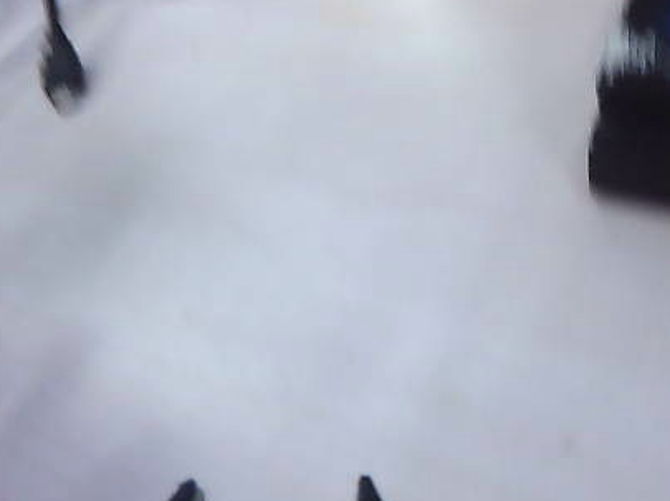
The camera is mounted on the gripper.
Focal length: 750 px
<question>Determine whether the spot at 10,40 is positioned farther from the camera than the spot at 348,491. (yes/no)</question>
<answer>yes</answer>
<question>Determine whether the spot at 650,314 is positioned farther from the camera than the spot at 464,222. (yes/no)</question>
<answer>no</answer>
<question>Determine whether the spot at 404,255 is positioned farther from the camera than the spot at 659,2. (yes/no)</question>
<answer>yes</answer>
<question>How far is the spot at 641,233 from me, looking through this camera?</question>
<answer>23.8 centimetres</answer>
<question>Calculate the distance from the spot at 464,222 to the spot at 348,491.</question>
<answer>9.9 centimetres</answer>
